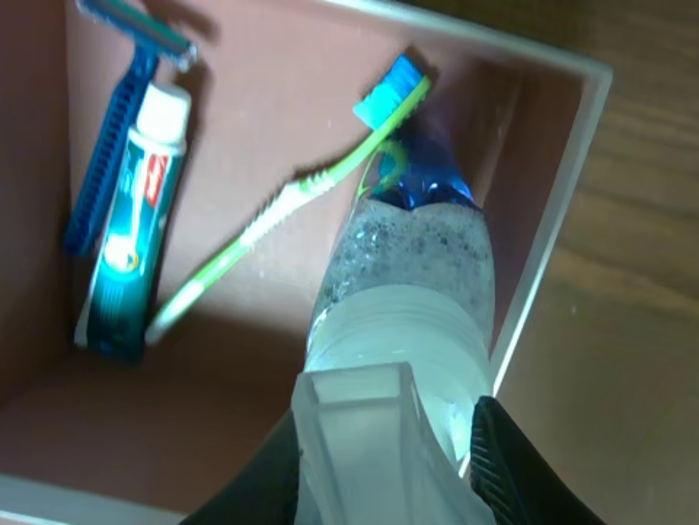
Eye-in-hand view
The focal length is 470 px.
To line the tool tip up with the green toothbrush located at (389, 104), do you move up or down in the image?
up
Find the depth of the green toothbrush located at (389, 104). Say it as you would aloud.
nineteen centimetres
